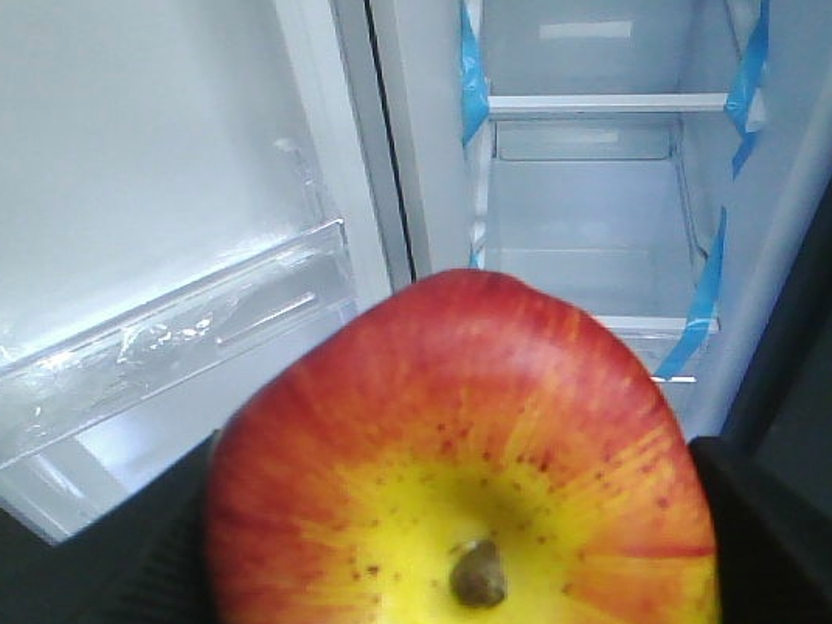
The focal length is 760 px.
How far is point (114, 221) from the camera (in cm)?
49.1
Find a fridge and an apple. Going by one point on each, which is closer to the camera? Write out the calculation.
Fridge: pixel (242, 142), depth ~ 50.1 cm
Apple: pixel (455, 506), depth ~ 9.2 cm
Comparison: 9.2 < 50.1
Closer to the camera: apple
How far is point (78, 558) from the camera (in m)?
0.079
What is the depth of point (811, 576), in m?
0.081
